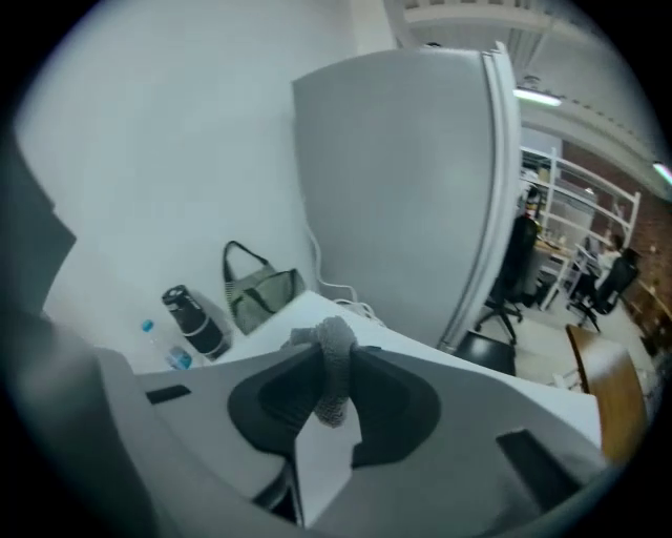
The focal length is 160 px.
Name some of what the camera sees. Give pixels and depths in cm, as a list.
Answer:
- grey cloth (331, 363): 9.5 cm

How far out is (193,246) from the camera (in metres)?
0.335

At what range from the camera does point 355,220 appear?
0.464 meters

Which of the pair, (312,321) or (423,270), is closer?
(312,321)

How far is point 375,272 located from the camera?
52.4 centimetres

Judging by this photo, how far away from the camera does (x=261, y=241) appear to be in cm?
50.2

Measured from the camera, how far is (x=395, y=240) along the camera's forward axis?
0.436 m

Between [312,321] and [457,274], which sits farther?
[457,274]

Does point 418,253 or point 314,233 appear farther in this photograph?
point 314,233

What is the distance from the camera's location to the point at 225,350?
0.365 m

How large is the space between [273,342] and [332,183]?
1.420 feet

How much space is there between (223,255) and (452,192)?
62.8cm

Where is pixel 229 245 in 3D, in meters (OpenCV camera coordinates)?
(-0.317, -0.065, 0.415)

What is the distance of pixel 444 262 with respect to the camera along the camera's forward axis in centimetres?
39.4

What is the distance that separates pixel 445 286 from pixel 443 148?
14.48 inches

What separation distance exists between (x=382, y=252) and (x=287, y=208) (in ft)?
1.214

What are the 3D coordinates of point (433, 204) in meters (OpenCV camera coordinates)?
(0.236, -0.154, 0.340)

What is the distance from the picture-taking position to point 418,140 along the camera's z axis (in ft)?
0.916
